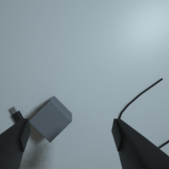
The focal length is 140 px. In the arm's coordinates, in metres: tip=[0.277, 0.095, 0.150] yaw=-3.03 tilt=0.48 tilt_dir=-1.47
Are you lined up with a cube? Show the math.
Cube: pixel (51, 119)
Spot straight below the gripper: (71, 101)
Gap right in the image ≈ -0.031 m
Gap up in the image ≈ -0.019 m
Image right, in the arm's axes = (cos(yaw), sin(yaw)) = (cos(-3.03), sin(-3.03)) = (-0.994, -0.111)
Image up, in the arm's axes = (-sin(yaw), cos(yaw)) = (0.111, -0.994)
Move = gap right × image right + gap up × image up = -0.031 × (-0.994, -0.111) + (-0.019) × (0.111, -0.994) = (0.029, 0.022) m
Goal = tip + move = (0.277, 0.095) + (0.029, 0.022) = (0.306, 0.117) m
Distance to move = √(0.029² + 0.022²) = 0.036 m
Lined up (within 0.02 m)? 0.036 ≥ 0.02, so no
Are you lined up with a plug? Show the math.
Plug: pixel (16, 114)
Spot straight below the gripper: (71, 101)
Gap right in the image ≈ -0.102 m
Gap up in the image ≈ -0.023 m
Image right, in the arm's axes = (cos(yaw), sin(yaw)) = (cos(-3.03), sin(-3.03)) = (-0.994, -0.111)
Image up, in the arm's axes = (-sin(yaw), cos(yaw)) = (0.111, -0.994)
Move = gap right × image right + gap up × image up = -0.102 × (-0.994, -0.111) + (-0.023) × (0.111, -0.994) = (0.099, 0.034) m
Goal = tip + move = (0.277, 0.095) + (0.099, 0.034) = (0.376, 0.129) m
Distance to move = √(0.099² + 0.034²) = 0.105 m
Lined up (within 0.02 m)? 0.105 ≥ 0.02, so no
